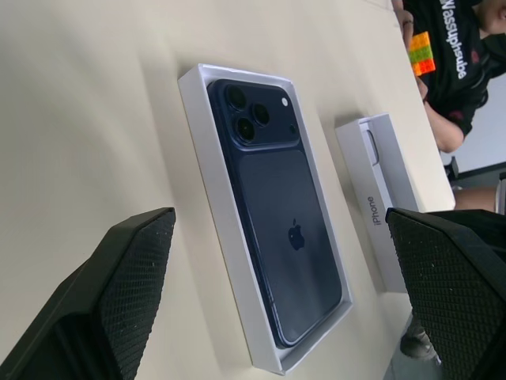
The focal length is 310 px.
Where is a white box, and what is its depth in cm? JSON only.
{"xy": [206, 146], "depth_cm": 17.0}
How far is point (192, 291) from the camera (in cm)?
15.4
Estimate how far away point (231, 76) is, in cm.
19.0
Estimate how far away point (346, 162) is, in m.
0.30
